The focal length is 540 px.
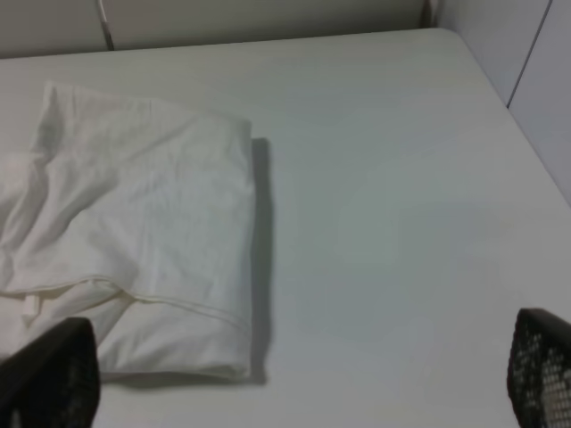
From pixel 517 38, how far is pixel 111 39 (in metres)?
0.470

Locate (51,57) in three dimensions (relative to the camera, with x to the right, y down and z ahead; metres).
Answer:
(-0.281, -0.193, 0.656)

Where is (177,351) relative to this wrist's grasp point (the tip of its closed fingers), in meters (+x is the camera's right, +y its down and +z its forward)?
(-0.074, 0.057, 0.231)

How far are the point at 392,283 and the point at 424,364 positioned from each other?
7.0 centimetres

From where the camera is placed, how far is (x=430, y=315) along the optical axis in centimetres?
40.2

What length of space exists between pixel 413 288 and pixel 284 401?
5.32 inches

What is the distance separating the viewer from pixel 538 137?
0.524 metres

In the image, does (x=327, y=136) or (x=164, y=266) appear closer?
(x=164, y=266)

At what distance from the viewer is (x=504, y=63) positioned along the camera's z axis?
0.575 metres

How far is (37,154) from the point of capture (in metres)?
0.464

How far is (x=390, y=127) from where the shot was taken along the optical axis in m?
0.555

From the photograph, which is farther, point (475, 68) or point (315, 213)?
point (475, 68)

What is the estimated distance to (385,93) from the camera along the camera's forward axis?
1.956 feet

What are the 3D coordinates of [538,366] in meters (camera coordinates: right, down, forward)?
(0.050, 0.030, 0.107)

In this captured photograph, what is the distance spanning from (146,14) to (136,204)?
0.322 meters

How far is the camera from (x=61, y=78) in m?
0.624

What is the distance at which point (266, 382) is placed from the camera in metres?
0.368

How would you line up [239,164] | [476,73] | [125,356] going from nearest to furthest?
[125,356]
[239,164]
[476,73]

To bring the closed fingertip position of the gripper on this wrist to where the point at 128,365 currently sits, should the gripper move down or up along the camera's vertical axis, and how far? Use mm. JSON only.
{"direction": "down", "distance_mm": 64}

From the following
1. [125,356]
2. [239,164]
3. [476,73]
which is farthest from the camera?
[476,73]

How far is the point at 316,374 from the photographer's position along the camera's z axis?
371 millimetres

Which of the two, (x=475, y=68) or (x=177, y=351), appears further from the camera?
(x=475, y=68)

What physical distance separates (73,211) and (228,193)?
0.416 ft

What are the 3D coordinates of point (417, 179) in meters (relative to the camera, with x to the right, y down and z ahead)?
(0.125, -0.035, 0.502)

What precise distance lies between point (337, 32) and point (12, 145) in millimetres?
418

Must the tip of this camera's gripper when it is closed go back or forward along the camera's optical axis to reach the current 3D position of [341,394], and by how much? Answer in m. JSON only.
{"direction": "forward", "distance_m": 0.242}

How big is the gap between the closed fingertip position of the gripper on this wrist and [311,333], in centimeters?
27.9
